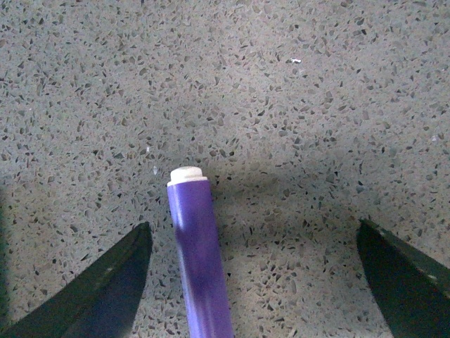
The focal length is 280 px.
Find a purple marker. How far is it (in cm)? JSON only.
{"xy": [188, 188], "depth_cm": 9.8}
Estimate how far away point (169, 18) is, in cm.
11.8
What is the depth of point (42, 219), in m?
0.112
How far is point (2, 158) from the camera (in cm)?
11.6
